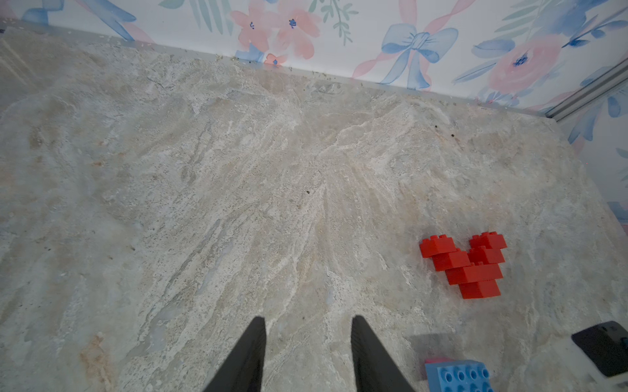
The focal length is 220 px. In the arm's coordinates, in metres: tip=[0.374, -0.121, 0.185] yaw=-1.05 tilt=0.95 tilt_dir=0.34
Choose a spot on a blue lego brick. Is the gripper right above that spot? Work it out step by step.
Blue lego brick: pixel (459, 376)
Where the gripper would land: (273, 319)
Error right in the picture ~ 0.194 m
Error up in the picture ~ -0.051 m
Picture right, in the arm's axes = (cos(yaw), sin(yaw)) = (cos(-1.05), sin(-1.05)) = (0.498, -0.867)
Picture up, in the arm's axes = (-sin(yaw), cos(yaw)) = (0.867, 0.498)
Move = error right * picture right + error up * picture up = 0.194 * (0.498, -0.867) + (-0.051) * (0.867, 0.498) = (0.052, -0.194) m
Goal = tip + move = (0.374, -0.121) + (0.052, -0.194) = (0.426, -0.315) m
Length of the move = sqrt(0.052**2 + (-0.194)**2) = 0.201 m
Lined up (within 0.02 m)? 0.201 >= 0.02, so no
